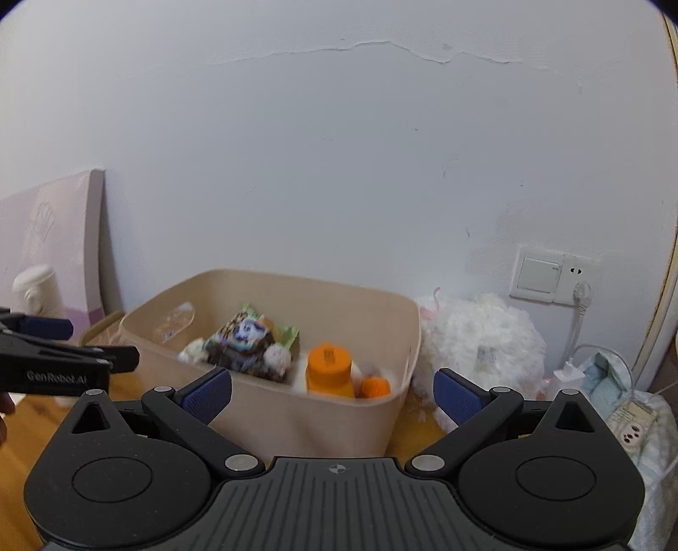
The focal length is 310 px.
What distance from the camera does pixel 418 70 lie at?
0.35m

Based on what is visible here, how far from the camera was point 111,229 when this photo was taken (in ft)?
1.74

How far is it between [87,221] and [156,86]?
0.955 feet

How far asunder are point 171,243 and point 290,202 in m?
0.24

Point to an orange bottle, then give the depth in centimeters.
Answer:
(329, 367), 24.5 centimeters

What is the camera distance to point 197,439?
2.52 inches

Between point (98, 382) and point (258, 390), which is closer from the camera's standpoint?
point (98, 382)

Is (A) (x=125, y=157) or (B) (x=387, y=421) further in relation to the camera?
(A) (x=125, y=157)

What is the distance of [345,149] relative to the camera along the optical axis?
1.358 feet

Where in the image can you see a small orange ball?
(375, 387)

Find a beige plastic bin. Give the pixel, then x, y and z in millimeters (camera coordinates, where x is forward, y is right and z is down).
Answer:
(322, 407), at (203, -7, 72)

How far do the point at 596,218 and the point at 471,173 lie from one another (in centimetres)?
23.7

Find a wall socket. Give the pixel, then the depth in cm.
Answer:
[576,274], 41.0 cm

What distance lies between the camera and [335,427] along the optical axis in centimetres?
21.1

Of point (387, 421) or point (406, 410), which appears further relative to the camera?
point (406, 410)

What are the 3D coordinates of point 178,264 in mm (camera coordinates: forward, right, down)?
(533, -286, -64)

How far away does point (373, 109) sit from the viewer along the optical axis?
15.08 inches

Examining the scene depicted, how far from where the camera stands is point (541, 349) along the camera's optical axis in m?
0.28

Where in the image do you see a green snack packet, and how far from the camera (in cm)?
[249,334], 36.0 cm

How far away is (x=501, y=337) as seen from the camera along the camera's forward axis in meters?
0.27

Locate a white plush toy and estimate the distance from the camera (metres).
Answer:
[479, 343], 0.277 metres

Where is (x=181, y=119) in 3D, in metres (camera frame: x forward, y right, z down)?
(0.426, -0.256, -0.303)

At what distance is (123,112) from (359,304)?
1.866 feet
